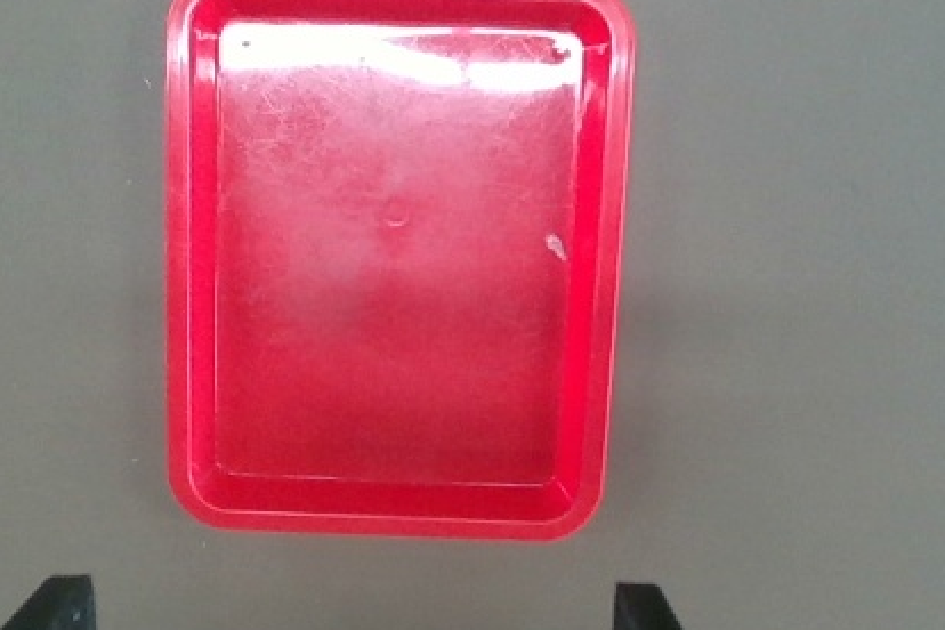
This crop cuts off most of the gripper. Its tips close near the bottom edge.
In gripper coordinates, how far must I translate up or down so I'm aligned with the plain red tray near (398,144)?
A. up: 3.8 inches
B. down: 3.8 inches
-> A. up: 3.8 inches
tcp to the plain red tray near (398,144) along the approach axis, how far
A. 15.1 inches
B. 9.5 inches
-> A. 15.1 inches
